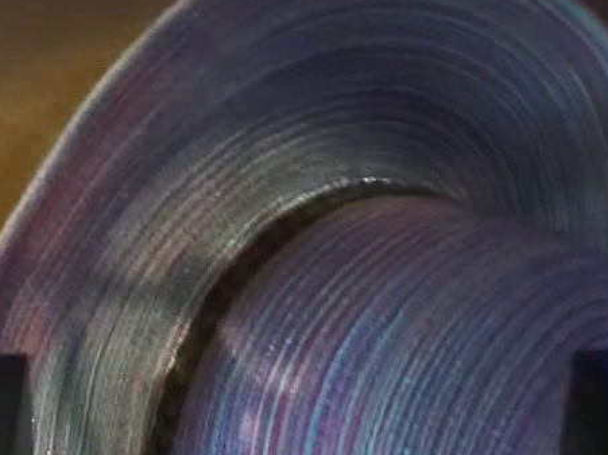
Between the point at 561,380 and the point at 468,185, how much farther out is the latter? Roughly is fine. 13 cm
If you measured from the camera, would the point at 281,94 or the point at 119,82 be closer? the point at 119,82
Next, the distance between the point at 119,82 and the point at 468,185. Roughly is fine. 19 cm
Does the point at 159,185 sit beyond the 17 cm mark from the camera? yes
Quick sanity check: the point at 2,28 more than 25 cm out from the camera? yes
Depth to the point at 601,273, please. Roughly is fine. 33 cm
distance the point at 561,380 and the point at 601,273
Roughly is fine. 5 cm
